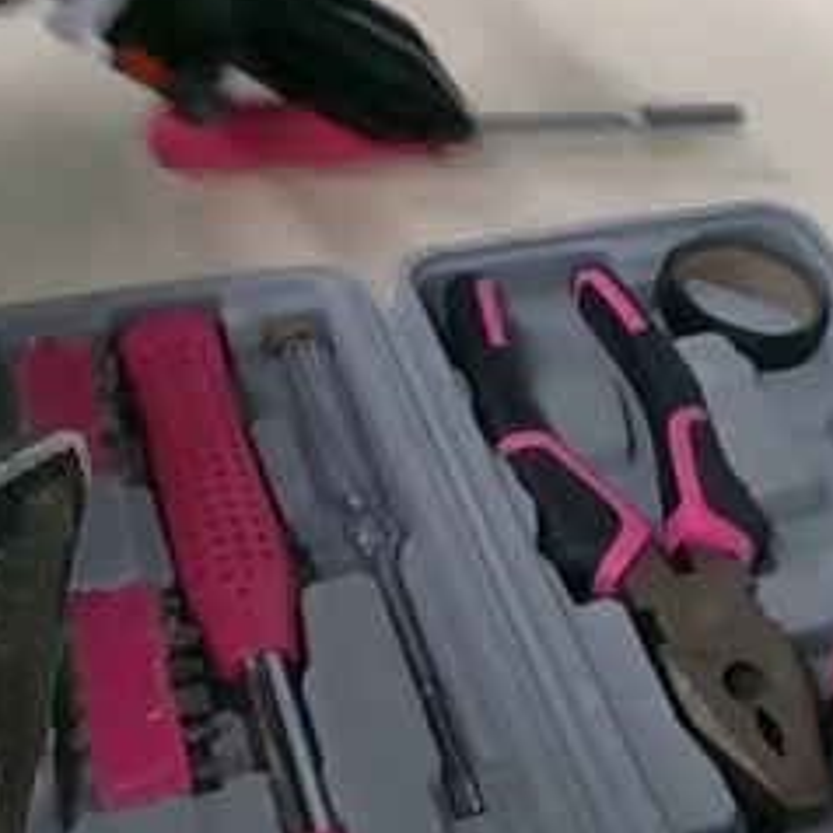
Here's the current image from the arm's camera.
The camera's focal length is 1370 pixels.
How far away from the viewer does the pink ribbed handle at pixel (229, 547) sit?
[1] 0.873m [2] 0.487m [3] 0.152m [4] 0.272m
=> 4
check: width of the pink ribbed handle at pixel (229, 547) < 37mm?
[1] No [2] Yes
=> 2
